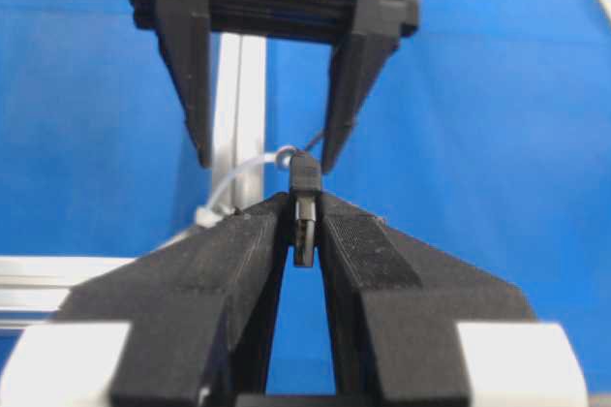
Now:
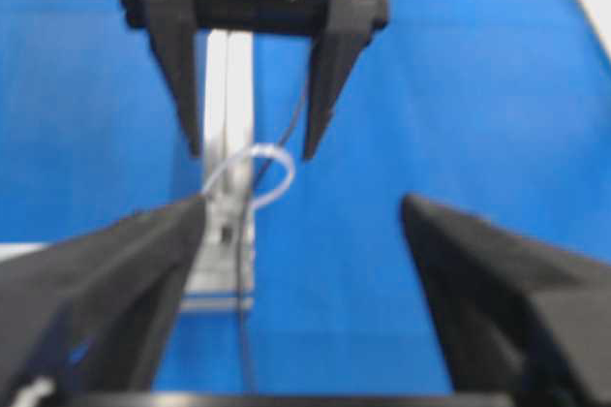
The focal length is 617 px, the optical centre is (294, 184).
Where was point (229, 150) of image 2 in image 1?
[239, 159]
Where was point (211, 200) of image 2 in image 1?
[219, 211]
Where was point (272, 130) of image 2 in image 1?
[285, 140]
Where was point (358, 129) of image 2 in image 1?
[378, 143]
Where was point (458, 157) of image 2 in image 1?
[485, 176]
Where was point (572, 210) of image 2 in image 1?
[609, 237]
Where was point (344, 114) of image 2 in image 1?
[362, 127]
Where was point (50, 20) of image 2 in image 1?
[53, 19]
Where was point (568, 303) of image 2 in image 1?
on the gripper
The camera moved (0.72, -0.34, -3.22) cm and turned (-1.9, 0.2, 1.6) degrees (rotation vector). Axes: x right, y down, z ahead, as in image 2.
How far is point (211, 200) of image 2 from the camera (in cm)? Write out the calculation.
In image 1: (219, 211)
Lens distortion: small
With the camera's turn undone = (219, 211) rotated by (1.9, -0.2, -1.6) degrees = (217, 193)
Disparity in y = 193 - 200 = -7 px, too small to triangulate
Depth by eye ~ 35.8 cm
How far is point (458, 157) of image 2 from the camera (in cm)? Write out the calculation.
In image 1: (485, 176)
Lens distortion: small
With the camera's turn undone = (485, 176) rotated by (1.9, -0.2, -1.6) degrees = (482, 150)
Disparity in x = 482 - 458 = 24 px
Pixels from centre = 482 - 294 = 188 px
Depth = (focal length * move right - pixels from centre * move ahead) / disparity = (617 * 0.72 - 188 * (-3.22)) / 24 = (444.24 - (-605.36)) / 24 = 1049.6 / 24 = 43.7 cm
